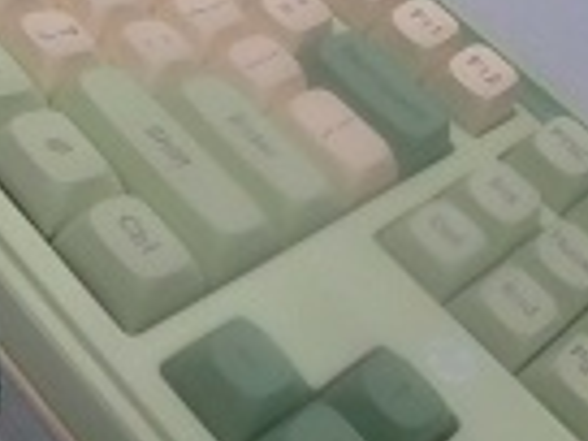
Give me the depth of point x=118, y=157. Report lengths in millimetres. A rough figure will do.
176 mm

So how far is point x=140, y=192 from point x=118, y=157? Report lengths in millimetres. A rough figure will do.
8 mm

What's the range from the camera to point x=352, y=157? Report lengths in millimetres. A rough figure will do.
194 mm

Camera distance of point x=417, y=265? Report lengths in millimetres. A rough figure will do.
186 mm

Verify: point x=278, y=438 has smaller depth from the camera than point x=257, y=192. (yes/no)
yes

